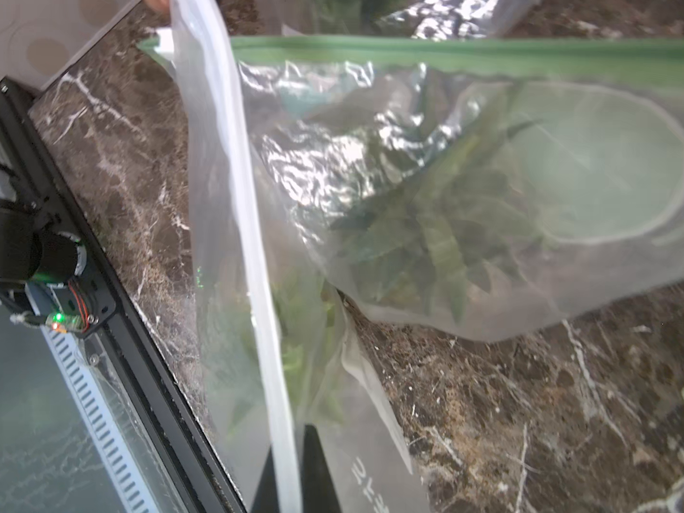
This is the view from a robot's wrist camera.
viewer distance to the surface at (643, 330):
14.3 in
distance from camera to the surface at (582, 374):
14.2 in
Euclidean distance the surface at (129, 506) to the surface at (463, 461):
15.3 in
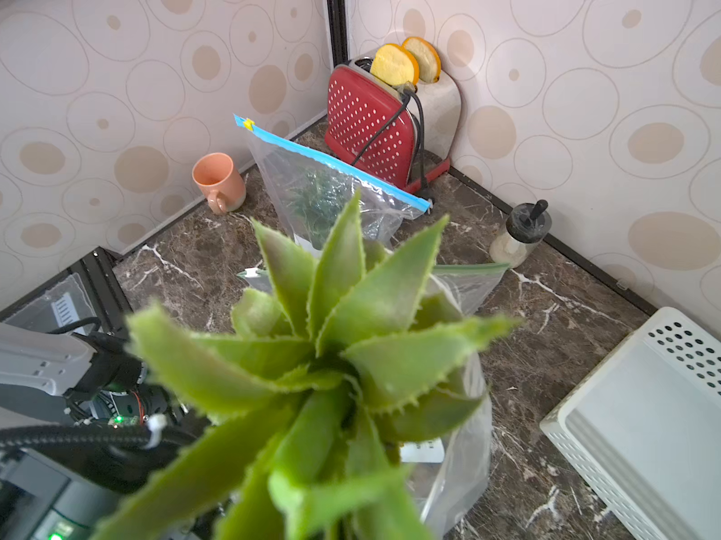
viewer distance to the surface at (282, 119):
31.6 in
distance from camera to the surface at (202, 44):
22.2 in
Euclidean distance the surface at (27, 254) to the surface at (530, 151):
39.7 in
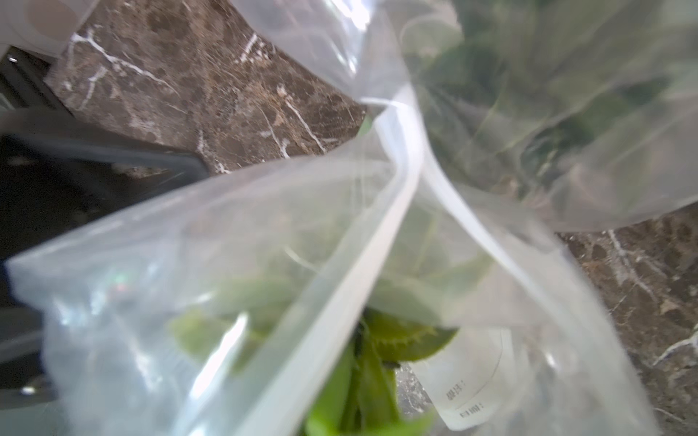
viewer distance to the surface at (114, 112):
13.8 in
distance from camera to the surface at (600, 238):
10.7 in
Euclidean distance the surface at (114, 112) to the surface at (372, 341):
18.3 in
